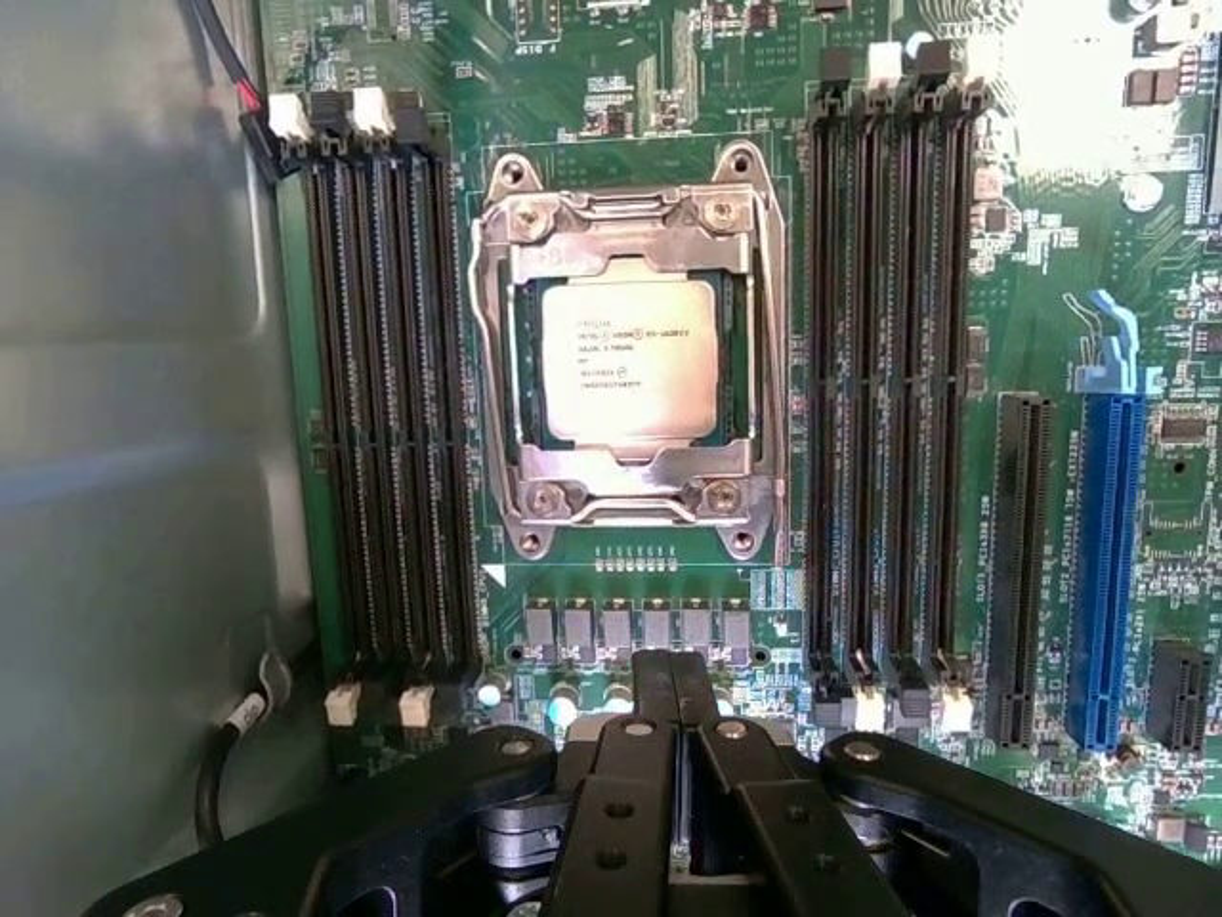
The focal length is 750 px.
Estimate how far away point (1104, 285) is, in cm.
17.9
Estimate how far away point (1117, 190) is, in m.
0.175
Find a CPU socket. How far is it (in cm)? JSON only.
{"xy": [631, 304], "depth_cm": 18.3}
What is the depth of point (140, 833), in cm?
15.4
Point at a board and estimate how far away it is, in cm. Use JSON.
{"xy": [613, 94], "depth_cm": 18.2}
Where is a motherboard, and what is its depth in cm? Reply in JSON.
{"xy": [766, 335], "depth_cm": 18.4}
